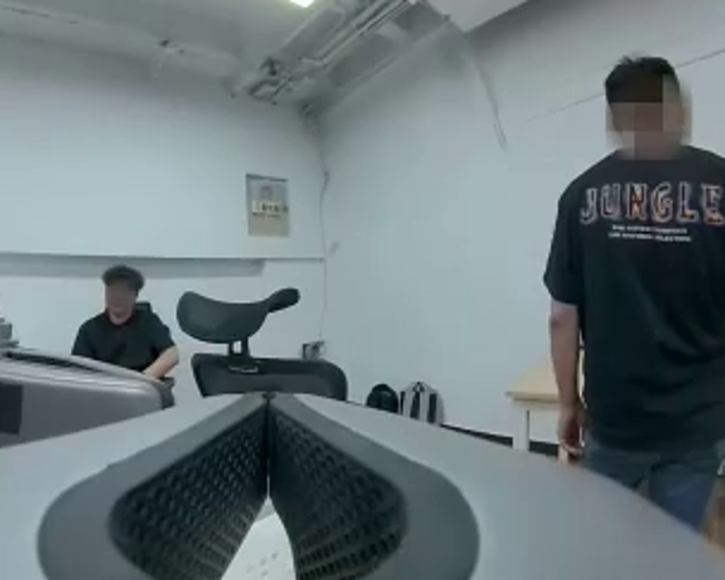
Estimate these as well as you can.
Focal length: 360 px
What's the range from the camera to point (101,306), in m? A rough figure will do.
2.1 m

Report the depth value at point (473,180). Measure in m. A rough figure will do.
2.6 m

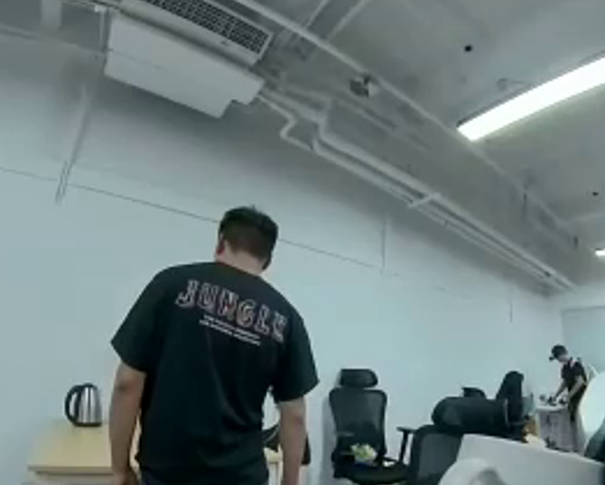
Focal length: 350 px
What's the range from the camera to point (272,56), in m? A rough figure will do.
2.6 m

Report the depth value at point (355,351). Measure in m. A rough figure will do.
3.0 m

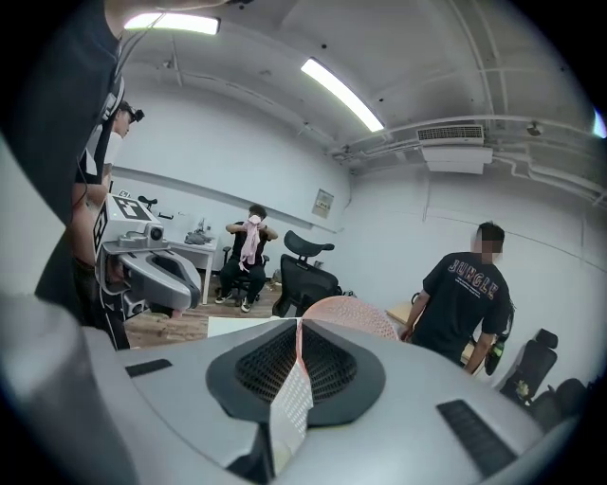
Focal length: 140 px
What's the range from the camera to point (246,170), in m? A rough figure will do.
2.2 m

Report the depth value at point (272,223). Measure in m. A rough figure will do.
2.7 m

